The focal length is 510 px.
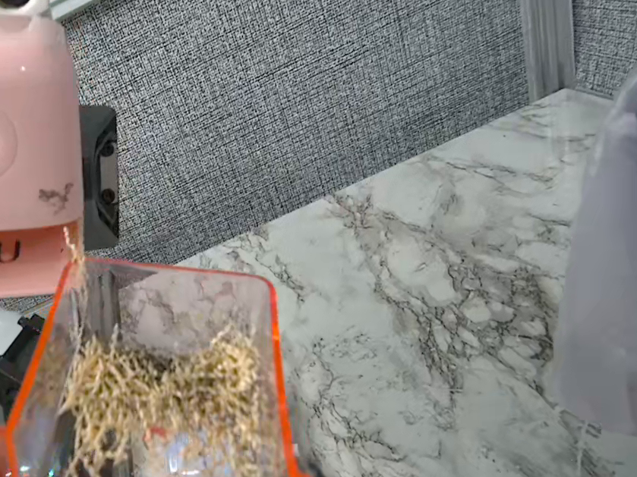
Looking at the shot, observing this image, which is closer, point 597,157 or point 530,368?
point 597,157

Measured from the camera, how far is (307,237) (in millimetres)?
740

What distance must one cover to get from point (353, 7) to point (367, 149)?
0.673 feet

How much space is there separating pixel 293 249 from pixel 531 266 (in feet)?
0.860

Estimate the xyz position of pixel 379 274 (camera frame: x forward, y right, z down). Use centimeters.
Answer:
(65.4, 6.1, 3.7)

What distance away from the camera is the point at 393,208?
2.461ft

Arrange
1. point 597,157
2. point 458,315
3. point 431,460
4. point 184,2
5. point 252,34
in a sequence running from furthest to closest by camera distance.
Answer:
point 252,34 → point 184,2 → point 458,315 → point 431,460 → point 597,157

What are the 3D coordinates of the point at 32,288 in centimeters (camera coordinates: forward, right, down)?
(13.1, -8.1, 1.4)

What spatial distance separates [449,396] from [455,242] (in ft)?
0.673

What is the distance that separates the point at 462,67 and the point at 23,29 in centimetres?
83.7

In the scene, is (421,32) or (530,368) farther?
(421,32)

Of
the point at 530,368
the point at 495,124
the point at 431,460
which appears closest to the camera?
the point at 431,460

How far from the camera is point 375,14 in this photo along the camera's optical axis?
0.797m

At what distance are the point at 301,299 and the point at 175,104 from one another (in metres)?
0.326

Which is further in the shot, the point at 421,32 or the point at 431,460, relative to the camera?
the point at 421,32

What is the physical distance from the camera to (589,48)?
88.9 cm

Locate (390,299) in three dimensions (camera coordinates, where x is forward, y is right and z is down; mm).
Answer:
(616, 68, 61)

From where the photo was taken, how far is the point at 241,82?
75.7 cm

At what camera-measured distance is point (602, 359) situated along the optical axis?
0.258 metres

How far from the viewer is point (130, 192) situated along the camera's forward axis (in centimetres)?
75.5

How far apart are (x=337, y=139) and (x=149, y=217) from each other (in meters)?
0.320

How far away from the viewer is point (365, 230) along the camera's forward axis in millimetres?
723

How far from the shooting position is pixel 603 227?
0.239 metres
